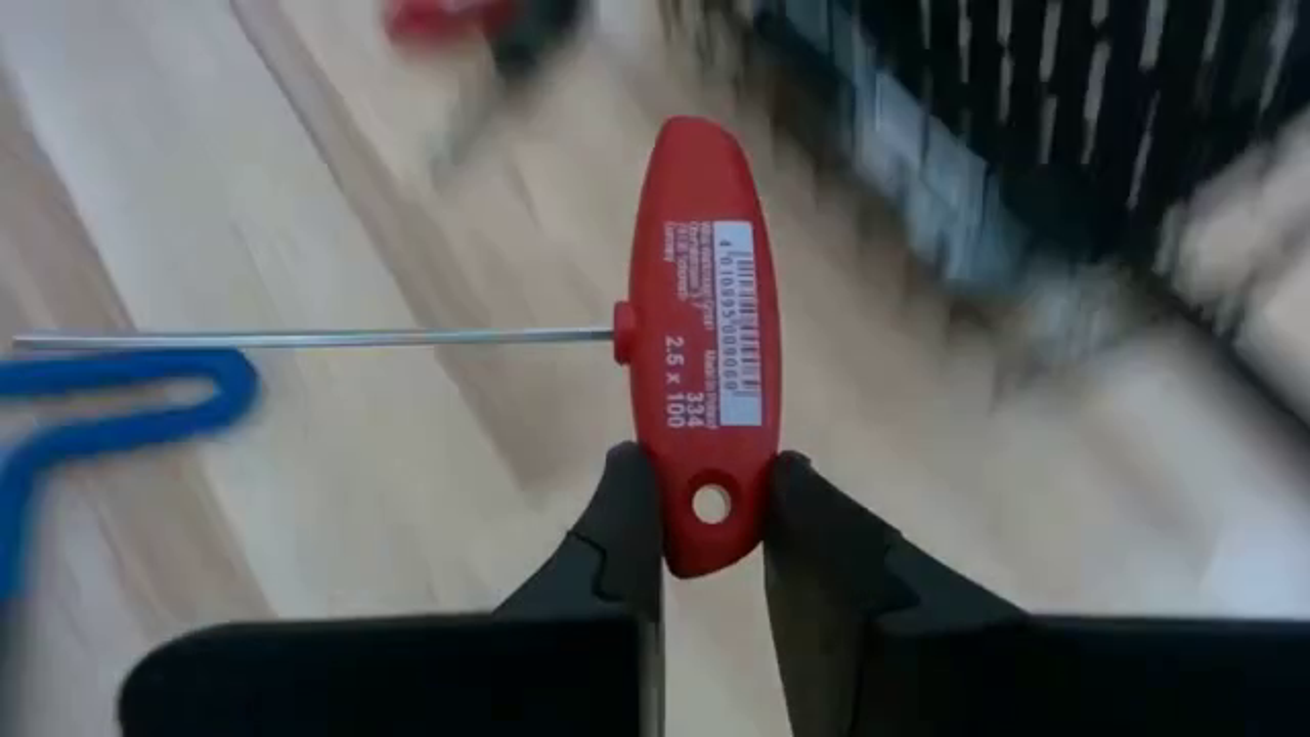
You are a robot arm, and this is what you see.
Q: For this image, determine the depth of the red plastic t-handle hex key. Roughly is fine. Write numbers in words.
A: ten centimetres
Q: Before I go further, how long is the red plastic t-handle hex key? Roughly is fine. Write numbers in words.
A: seven centimetres
Q: Does the red plastic t-handle hex key surpass 1 centimetre in width? Answer yes or no.
A: yes
